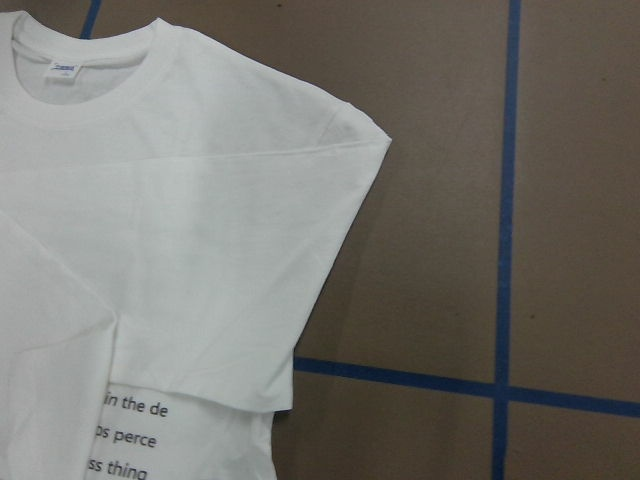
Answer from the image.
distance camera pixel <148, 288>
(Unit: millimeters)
368 millimeters
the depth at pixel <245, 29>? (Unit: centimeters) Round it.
43 centimeters
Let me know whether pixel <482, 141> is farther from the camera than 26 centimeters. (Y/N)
Y
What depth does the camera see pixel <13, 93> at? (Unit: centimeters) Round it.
43 centimeters
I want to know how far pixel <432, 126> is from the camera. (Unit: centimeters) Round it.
39 centimeters
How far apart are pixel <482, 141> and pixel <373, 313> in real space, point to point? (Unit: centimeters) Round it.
17 centimeters
